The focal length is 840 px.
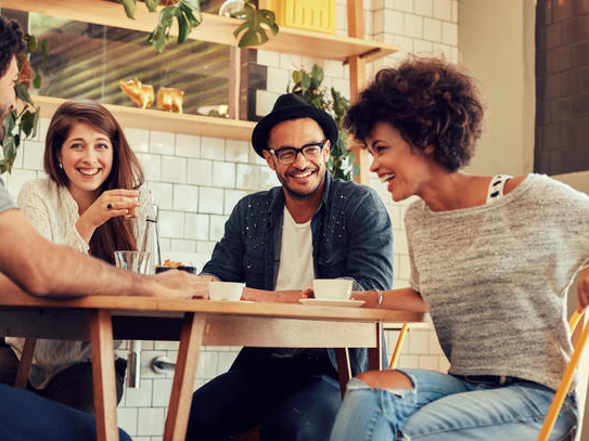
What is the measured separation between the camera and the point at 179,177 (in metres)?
4.32

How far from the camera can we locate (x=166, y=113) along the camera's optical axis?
13.0 ft

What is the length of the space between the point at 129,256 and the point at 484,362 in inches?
36.4

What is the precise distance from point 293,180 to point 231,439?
2.75ft

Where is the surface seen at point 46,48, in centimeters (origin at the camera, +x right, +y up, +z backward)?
(-112, 78, -375)

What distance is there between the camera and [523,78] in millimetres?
4614

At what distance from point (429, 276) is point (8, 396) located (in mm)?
942

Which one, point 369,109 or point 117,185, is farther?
point 117,185

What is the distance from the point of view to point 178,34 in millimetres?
3714

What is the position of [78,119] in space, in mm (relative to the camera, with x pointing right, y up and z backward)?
(-771, 360, -2970)

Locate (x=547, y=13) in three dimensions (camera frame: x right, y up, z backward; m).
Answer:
(1.34, 1.10, -4.48)

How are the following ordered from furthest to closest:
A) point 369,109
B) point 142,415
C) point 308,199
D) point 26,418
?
point 142,415 > point 308,199 > point 369,109 > point 26,418

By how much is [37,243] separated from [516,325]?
98 centimetres

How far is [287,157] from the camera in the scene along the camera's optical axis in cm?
274

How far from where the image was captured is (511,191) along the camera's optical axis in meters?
1.84

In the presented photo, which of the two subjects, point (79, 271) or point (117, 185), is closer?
point (79, 271)

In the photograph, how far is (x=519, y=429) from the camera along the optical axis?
1645mm

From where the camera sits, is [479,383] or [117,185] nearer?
[479,383]

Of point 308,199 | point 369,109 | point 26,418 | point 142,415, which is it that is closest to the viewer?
point 26,418

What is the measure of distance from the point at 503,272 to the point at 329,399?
70 centimetres

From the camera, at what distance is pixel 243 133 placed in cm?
433

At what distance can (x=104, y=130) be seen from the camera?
2.98 m

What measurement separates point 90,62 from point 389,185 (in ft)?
8.39
